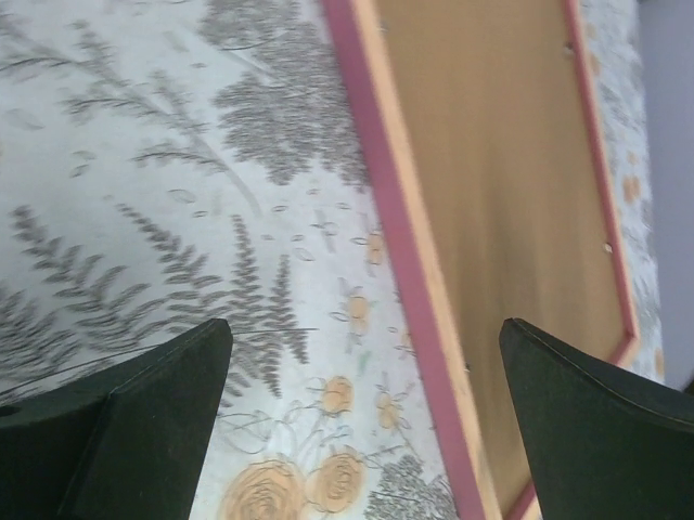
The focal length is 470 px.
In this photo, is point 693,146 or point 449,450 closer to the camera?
point 449,450

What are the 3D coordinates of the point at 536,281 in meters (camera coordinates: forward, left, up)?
(0.359, -0.150, -0.017)

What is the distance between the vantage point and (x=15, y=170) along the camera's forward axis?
14.5cm

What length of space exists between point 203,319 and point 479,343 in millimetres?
186

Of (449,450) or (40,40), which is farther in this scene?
(449,450)

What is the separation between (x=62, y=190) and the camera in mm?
152

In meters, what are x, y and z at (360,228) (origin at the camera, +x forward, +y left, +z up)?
(0.240, -0.007, 0.016)

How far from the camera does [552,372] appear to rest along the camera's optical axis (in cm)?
10.4

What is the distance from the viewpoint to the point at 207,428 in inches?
5.08

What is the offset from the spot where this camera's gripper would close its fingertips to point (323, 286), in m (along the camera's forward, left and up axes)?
(0.071, 0.017, 0.008)

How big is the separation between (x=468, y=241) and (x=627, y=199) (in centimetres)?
37.5

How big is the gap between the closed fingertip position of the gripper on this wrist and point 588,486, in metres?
0.08

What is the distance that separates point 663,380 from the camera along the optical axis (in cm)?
60.3

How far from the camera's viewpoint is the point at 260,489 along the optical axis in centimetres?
18.9

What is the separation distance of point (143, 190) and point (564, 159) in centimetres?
37.2

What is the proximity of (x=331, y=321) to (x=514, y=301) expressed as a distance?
0.17 m

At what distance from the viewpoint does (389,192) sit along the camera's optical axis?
9.51 inches

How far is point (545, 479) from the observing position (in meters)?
0.11

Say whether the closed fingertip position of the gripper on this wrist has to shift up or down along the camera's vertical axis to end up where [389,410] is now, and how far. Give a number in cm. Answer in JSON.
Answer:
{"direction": "down", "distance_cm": 5.8}

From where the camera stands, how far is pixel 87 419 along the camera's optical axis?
0.249 ft

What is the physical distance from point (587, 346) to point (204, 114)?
377 millimetres

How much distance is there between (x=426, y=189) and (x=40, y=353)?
20.2 centimetres

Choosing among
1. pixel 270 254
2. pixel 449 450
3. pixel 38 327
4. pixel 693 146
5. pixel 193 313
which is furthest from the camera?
pixel 693 146

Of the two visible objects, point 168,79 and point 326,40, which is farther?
point 326,40

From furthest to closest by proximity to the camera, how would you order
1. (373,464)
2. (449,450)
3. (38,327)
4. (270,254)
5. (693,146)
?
(693,146) → (449,450) → (373,464) → (270,254) → (38,327)

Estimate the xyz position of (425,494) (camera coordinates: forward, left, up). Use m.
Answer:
(0.256, -0.044, -0.131)

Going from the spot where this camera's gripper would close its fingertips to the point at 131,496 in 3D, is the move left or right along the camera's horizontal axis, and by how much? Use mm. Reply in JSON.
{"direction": "left", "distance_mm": 47}
